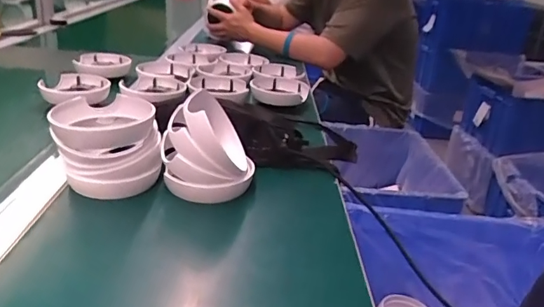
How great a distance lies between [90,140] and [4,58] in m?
1.028

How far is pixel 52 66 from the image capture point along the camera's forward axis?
1.357 meters

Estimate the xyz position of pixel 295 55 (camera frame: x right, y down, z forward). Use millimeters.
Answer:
(74, -313, 1436)

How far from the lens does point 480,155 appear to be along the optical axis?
7.615 feet

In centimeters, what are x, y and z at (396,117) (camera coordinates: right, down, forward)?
(43.2, -12.4, 156.2)

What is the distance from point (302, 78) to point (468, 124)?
185.5 centimetres

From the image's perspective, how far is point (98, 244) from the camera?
456mm

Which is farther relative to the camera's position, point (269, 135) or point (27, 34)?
point (27, 34)

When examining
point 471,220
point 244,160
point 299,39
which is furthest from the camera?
point 299,39

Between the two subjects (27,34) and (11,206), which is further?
(27,34)

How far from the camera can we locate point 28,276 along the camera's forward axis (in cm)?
40.6

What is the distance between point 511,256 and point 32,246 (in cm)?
87.2

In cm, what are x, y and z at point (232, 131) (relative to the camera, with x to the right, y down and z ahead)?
(-5.4, -3.0, 61.7)

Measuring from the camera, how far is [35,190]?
0.558 meters

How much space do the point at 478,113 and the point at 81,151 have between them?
2392 mm

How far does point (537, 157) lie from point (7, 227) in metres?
2.366

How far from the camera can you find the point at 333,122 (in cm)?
135.1

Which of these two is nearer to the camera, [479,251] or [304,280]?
[304,280]

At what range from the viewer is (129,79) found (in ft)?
3.306

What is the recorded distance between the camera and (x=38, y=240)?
44.6cm

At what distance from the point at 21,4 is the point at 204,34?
0.970 metres

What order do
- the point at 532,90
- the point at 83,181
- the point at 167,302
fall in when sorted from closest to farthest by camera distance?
the point at 167,302 < the point at 83,181 < the point at 532,90

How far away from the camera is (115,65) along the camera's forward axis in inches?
39.44
